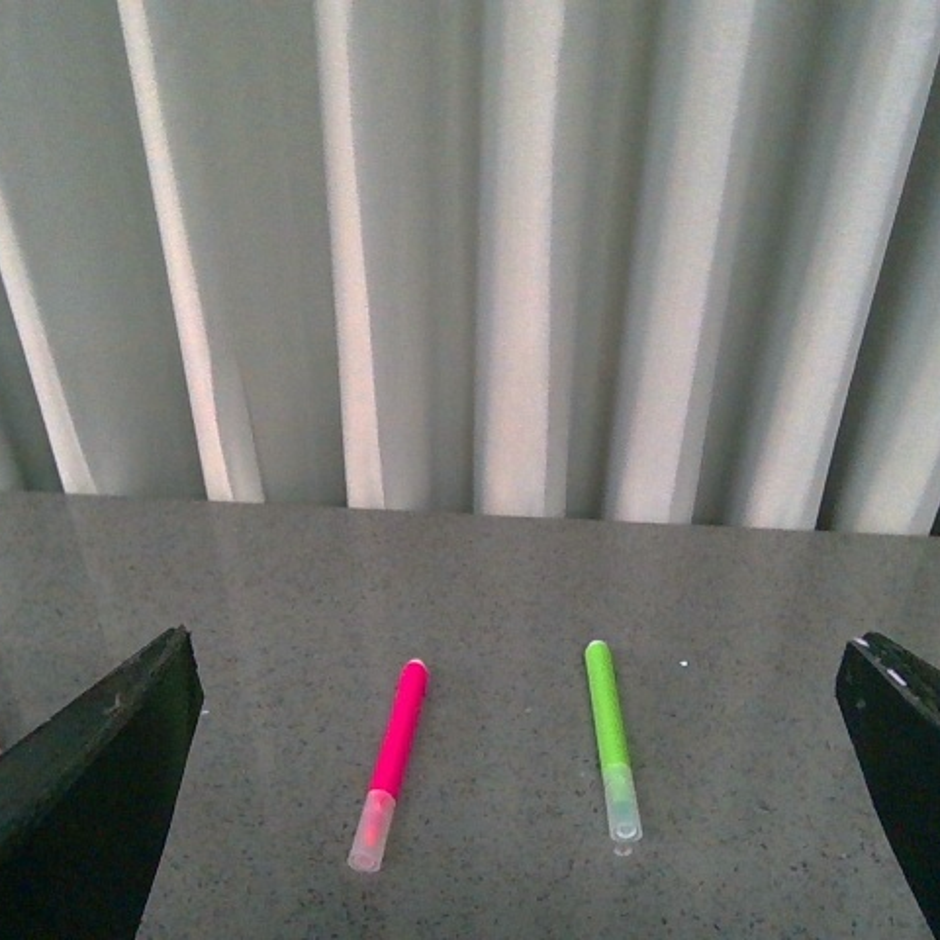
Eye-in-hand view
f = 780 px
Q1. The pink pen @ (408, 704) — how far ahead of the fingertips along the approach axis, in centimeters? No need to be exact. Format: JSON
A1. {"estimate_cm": 24}

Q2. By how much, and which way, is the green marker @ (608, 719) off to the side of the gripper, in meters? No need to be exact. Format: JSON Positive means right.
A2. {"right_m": 0.08}

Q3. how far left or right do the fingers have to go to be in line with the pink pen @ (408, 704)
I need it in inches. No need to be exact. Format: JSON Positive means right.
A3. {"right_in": -1}

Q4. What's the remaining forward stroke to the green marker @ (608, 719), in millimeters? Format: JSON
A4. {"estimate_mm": 232}

